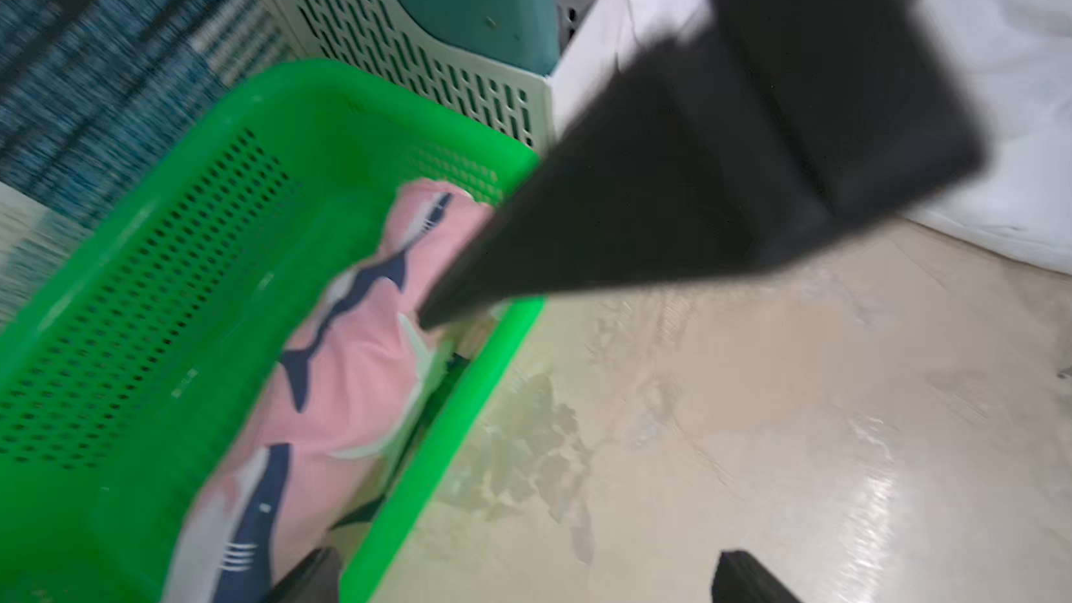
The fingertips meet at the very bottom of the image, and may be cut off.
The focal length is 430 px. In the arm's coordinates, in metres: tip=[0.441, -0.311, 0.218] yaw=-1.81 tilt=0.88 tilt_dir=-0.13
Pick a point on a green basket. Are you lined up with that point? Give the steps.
Green basket: at (86, 426)
Going straight down, the gripper lands at: (580, 543)
Offset right in the image ≈ -0.321 m
Offset up in the image ≈ 0.065 m
Image right, in the arm's axes = (cos(yaw), sin(yaw)) = (cos(-1.81), sin(-1.81)) = (-0.237, -0.972)
Image up, in the arm's axes = (-sin(yaw), cos(yaw)) = (0.972, -0.237)
Move = offset right × image right + offset up × image up = -0.321 × (-0.237, -0.972) + 0.065 × (0.972, -0.237) = (0.139, 0.297) m
New position = tip + move = (0.441, -0.311) + (0.139, 0.297) = (0.580, -0.014) m
Distance to move = √(0.139² + 0.297²) = 0.328 m
Lined up (within 0.02 m)? 0.328 ≥ 0.02, so no
